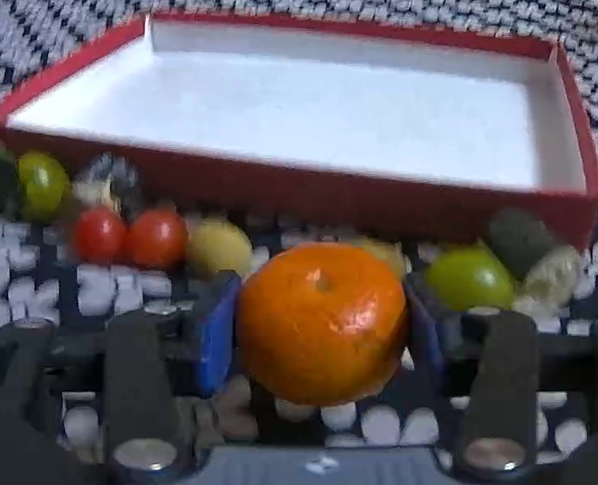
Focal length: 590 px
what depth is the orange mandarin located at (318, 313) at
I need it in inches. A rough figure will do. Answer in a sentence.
In camera coordinates, the orange mandarin located at (318, 313) has a depth of 5 inches.

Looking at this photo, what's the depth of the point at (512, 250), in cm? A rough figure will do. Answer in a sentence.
In camera coordinates, the point at (512, 250) has a depth of 21 centimeters.

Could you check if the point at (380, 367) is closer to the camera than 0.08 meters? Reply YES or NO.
NO

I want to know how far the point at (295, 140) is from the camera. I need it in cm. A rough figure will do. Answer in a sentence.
The point at (295, 140) appears at a camera distance of 34 centimeters.

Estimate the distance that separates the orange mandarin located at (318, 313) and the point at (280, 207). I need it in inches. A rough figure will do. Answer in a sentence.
The point at (280, 207) lies at a distance from the orange mandarin located at (318, 313) of about 6 inches.

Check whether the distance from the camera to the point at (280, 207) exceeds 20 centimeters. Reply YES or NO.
YES

